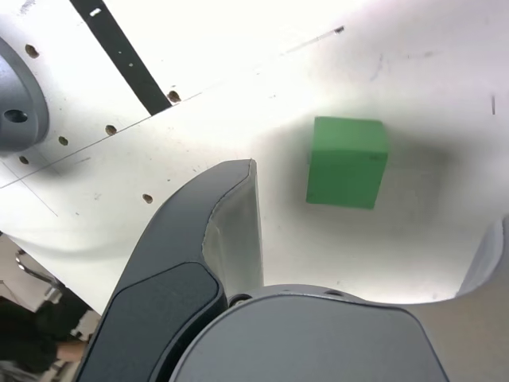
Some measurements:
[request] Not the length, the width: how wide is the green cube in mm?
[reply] My estimate is 39 millimetres.
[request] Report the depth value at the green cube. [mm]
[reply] The green cube sits about 165 millimetres away.
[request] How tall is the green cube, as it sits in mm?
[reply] It stands 41 millimetres high.
